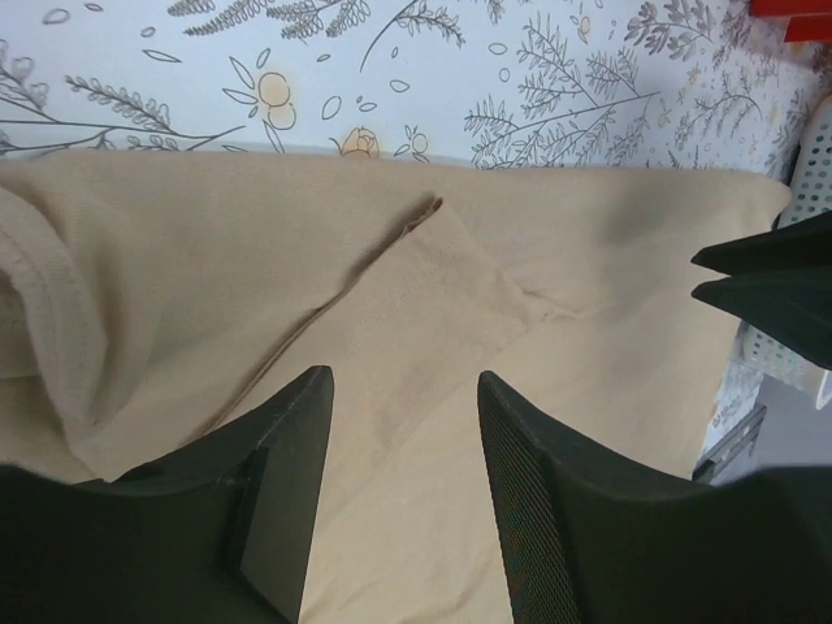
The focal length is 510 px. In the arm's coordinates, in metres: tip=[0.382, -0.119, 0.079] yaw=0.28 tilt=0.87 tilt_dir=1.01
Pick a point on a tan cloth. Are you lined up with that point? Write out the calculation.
Tan cloth: at (177, 282)
Going straight down, the gripper lands at: (302, 326)
Error right in the image ≈ -0.041 m
Error up in the image ≈ 0.023 m
Image right, in the arm's axes = (cos(yaw), sin(yaw)) = (cos(0.28), sin(0.28)) = (0.961, 0.276)
Image up, in the arm's axes = (-sin(yaw), cos(yaw)) = (-0.276, 0.961)
Move = error right × image right + error up × image up = -0.041 × (0.961, 0.276) + 0.023 × (-0.276, 0.961) = (-0.046, 0.011) m
Target = tip + move = (0.382, -0.119) + (-0.046, 0.011) = (0.336, -0.108) m
Length of the move = √((-0.046)² + 0.011²) = 0.047 m
Lined up (within 0.02 m)? 0.047 ≥ 0.02, so no
